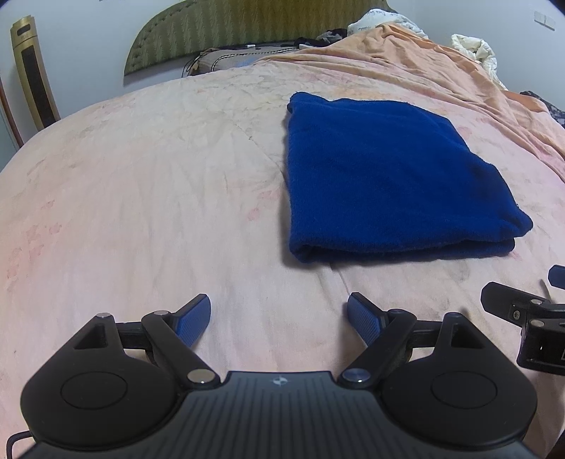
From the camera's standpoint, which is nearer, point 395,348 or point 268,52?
point 395,348

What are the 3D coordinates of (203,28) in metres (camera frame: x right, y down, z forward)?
(-0.397, -1.074, 1.031)

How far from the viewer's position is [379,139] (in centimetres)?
23.9

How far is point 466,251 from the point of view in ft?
0.57

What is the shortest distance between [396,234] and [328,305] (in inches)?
2.60

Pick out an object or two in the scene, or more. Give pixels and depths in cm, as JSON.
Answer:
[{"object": "folded blue garment", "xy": [388, 177], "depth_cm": 20.1}, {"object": "pink bedspread", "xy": [141, 184], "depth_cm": 24.7}]

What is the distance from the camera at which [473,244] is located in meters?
0.17

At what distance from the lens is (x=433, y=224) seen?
16.5 cm

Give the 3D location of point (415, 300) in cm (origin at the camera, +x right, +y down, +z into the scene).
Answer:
(9.0, 4.5, 15.2)

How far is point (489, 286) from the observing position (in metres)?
0.12

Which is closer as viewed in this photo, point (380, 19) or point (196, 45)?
point (380, 19)

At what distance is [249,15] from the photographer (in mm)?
1075

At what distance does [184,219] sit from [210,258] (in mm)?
51

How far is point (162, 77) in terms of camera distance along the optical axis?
114.4 centimetres

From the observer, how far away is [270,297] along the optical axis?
15.9 centimetres

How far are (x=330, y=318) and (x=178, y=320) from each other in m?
0.09

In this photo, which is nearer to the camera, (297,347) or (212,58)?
(297,347)

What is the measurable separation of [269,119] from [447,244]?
27.5 centimetres
